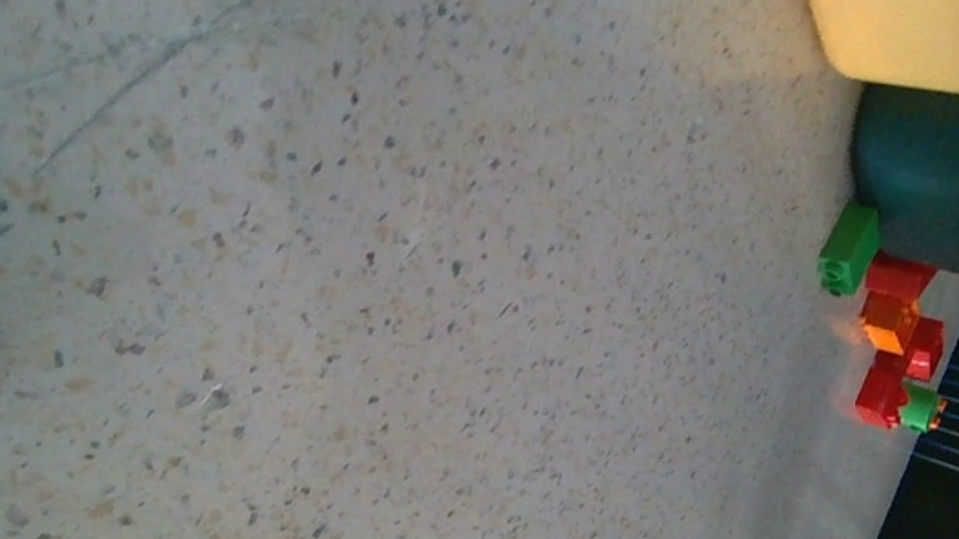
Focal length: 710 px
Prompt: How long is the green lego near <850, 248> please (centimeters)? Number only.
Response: 5

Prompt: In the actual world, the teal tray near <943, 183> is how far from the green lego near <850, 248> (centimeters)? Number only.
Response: 5

